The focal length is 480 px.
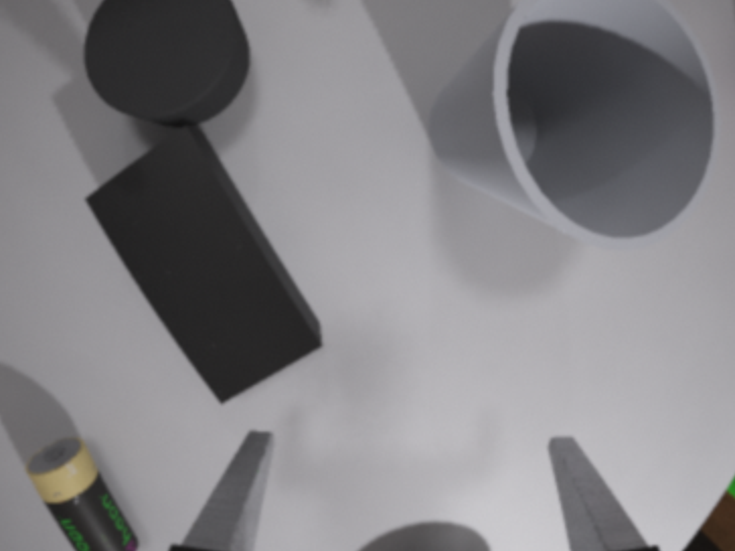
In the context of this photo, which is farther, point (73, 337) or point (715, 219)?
point (715, 219)

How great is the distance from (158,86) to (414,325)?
5.35 inches

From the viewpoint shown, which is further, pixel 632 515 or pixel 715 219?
pixel 632 515

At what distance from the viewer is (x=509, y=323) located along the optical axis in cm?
20.8

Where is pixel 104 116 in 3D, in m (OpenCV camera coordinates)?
(-0.106, -0.065, 0.167)

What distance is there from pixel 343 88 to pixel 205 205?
0.071m

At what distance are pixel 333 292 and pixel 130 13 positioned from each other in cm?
13.0

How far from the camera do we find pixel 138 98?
13.3 cm

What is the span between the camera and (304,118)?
0.178 m

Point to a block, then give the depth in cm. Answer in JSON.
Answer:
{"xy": [205, 264], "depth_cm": 15.8}

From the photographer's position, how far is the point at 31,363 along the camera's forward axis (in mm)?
183

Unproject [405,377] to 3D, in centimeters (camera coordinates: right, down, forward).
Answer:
(1.7, 4.5, 20.7)

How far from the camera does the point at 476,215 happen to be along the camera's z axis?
0.195m

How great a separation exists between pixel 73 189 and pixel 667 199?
0.211m

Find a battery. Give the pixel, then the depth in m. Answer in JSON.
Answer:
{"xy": [82, 505], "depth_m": 0.170}

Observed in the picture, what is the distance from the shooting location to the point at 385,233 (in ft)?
0.630

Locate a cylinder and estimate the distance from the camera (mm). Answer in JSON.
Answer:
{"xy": [167, 47], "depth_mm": 131}

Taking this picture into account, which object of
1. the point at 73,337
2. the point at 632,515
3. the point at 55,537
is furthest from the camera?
the point at 632,515

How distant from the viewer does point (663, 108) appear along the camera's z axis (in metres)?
0.118

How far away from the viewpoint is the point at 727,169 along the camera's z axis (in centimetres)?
20.7
